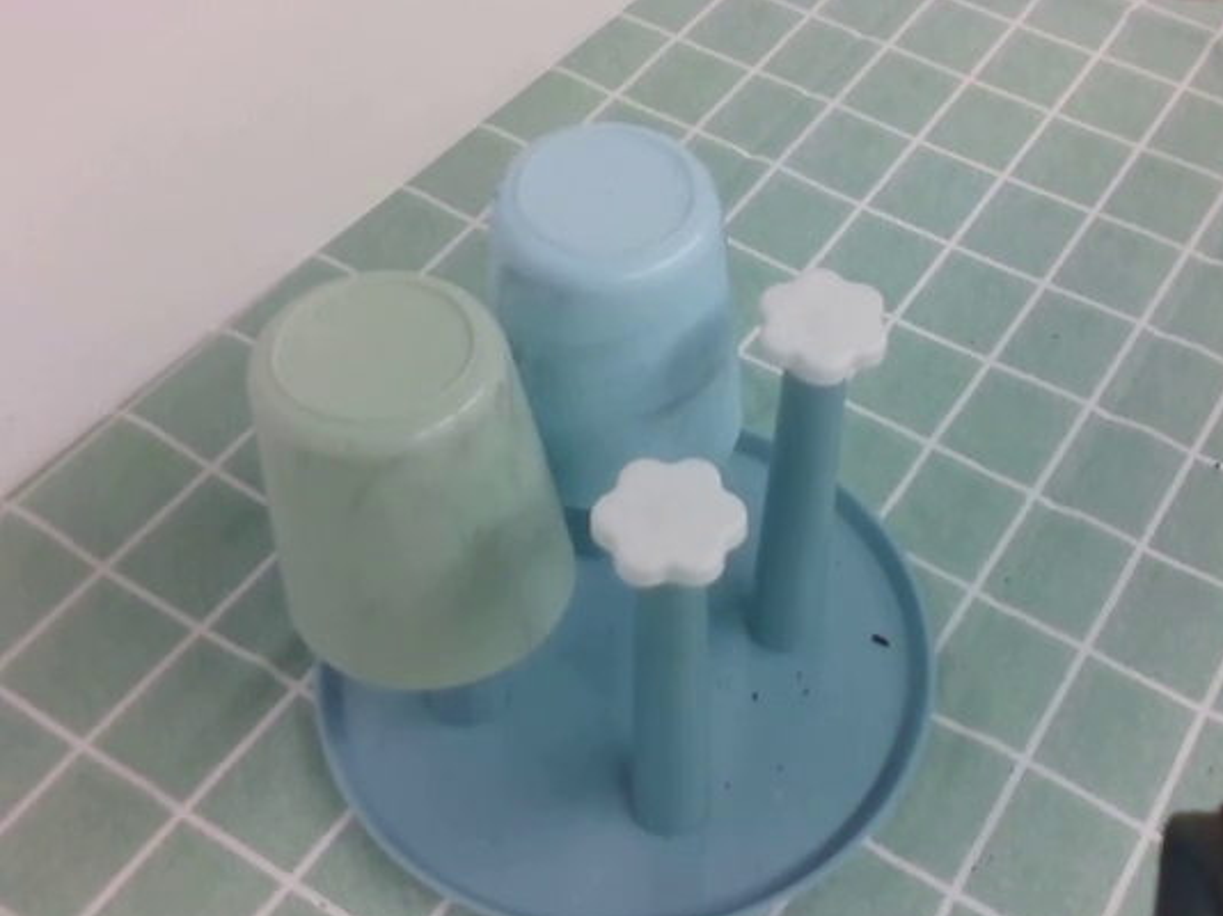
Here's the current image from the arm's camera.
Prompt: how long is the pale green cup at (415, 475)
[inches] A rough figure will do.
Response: 4 inches

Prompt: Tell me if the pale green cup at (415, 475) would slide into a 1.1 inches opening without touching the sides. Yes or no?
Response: no

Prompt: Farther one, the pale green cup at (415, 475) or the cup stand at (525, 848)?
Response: the cup stand

